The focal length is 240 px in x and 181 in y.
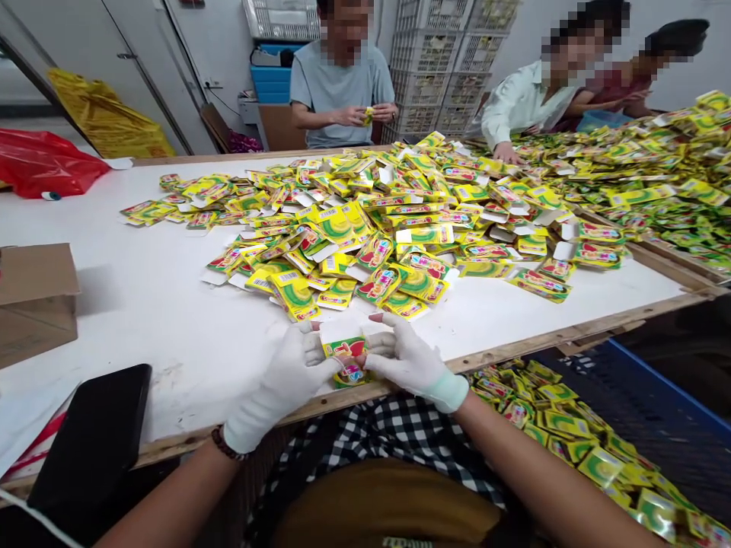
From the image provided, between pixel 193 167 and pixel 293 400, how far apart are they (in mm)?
1113

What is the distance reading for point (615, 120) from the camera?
144.1 centimetres

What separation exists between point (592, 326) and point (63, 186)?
4.563 ft

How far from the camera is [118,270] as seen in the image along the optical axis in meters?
0.474

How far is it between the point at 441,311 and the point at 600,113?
1.878 meters

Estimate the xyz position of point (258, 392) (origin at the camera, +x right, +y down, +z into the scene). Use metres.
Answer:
(-0.117, 0.170, 0.258)

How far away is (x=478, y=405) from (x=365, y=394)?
13.0 cm

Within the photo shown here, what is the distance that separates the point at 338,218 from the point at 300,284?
0.182 m

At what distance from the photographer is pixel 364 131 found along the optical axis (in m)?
1.298

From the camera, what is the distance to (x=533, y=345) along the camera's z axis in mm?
386

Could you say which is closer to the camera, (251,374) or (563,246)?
(251,374)

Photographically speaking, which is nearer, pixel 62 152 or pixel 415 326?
pixel 415 326

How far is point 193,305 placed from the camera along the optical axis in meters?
0.423

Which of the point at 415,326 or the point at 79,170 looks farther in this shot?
the point at 79,170

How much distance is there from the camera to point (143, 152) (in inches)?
68.85

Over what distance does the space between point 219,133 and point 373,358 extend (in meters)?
2.672

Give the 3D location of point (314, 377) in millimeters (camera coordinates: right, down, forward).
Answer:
(-58, 153, 270)

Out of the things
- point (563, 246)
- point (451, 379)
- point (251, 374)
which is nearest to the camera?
point (451, 379)

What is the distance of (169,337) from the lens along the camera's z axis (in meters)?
0.379

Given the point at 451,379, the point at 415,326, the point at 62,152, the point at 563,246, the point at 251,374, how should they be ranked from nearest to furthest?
the point at 451,379
the point at 251,374
the point at 415,326
the point at 563,246
the point at 62,152

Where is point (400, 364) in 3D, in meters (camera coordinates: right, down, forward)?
(0.040, 0.140, 0.289)

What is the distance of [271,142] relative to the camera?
2.163 meters

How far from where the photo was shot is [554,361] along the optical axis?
3.198 ft
